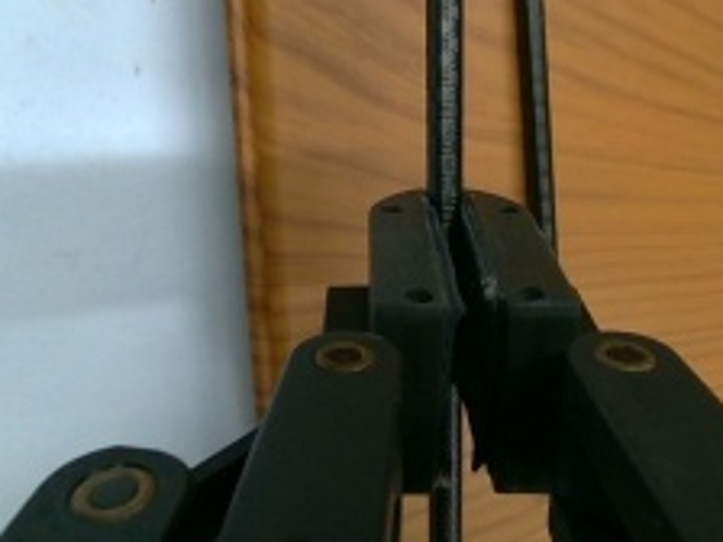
> Tell me which of the point at (634,85) and the point at (305,269) is more distant from the lens. Format: JSON
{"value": "point at (634,85)"}
> Who's closer to the camera, the point at (498,227) or the point at (624,46)? Format: JSON
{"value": "point at (498,227)"}
> Compared with the point at (162,37), is the point at (530,243) farther from the camera? Format: JSON
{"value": false}
> depth of the point at (166,256)
In cm, please. Format: JSON
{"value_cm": 12.5}
